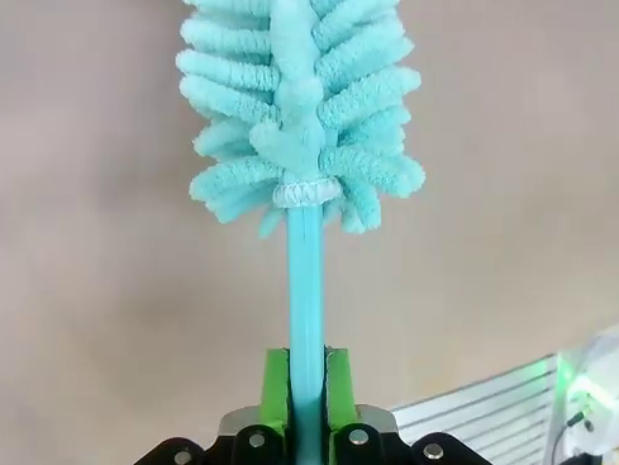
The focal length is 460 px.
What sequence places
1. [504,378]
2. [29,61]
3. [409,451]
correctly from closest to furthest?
1. [409,451]
2. [29,61]
3. [504,378]

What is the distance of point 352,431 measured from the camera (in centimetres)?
10.4

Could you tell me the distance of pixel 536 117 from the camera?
350 mm

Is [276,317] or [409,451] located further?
[276,317]

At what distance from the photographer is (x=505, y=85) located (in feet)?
1.102

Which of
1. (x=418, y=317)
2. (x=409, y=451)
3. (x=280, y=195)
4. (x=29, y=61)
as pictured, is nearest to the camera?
(x=409, y=451)

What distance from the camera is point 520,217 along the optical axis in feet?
1.183

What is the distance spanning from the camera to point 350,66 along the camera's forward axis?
11.4 centimetres

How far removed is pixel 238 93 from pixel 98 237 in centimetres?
19.3

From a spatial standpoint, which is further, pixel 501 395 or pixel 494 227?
pixel 501 395

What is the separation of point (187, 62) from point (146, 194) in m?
0.173

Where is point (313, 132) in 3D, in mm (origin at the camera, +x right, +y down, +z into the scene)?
(1, -25, 113)

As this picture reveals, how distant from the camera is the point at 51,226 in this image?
25.4 centimetres

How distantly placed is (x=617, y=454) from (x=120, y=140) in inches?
34.11

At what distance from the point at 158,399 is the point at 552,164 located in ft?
1.216

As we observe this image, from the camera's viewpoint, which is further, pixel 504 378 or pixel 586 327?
pixel 504 378

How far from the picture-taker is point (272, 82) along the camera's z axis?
0.367 ft

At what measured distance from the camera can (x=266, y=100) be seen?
0.375 feet

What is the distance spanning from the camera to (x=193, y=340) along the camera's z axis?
0.964ft

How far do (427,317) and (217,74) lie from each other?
283 mm

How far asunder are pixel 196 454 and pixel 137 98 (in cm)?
22.2

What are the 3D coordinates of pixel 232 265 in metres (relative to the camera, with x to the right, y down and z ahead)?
(-0.050, 0.021, 0.294)

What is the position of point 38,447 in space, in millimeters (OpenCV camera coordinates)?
(-198, 154, 268)
